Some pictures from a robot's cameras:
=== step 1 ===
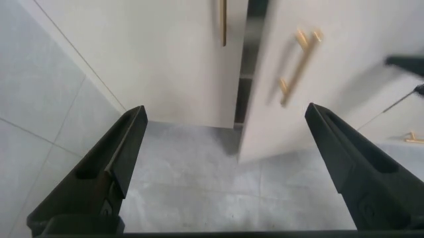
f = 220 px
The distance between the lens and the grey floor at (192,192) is 853 mm.
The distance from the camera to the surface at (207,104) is 687 mm.
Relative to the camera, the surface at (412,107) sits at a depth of 570 mm.
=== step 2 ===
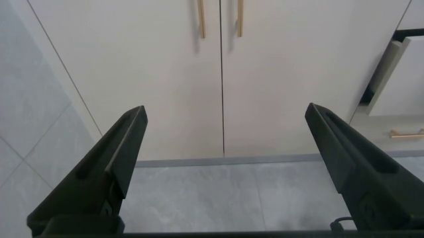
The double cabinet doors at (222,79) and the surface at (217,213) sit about 477 mm from each other.
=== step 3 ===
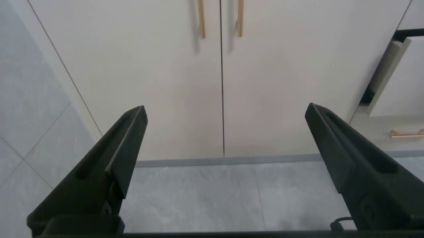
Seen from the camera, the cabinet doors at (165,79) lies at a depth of 577 mm.
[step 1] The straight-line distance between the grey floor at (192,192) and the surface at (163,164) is 175 mm.
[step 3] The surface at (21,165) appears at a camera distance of 458 mm.
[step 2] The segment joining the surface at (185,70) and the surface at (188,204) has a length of 499 mm.
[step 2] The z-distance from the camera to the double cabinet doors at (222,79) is 585 mm.
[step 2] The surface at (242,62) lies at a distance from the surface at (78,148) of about 548 mm.
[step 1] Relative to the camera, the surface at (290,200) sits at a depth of 822 mm.
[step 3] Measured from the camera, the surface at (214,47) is 521 mm away.
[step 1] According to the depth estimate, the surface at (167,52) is 495 mm from the camera.
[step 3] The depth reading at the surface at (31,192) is 480 mm.
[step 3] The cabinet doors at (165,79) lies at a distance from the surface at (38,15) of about 309 mm.
